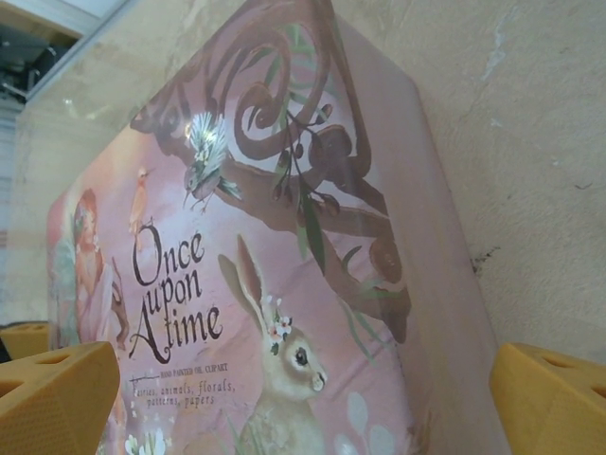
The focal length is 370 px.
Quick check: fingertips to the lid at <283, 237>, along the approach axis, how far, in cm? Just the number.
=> 2.7
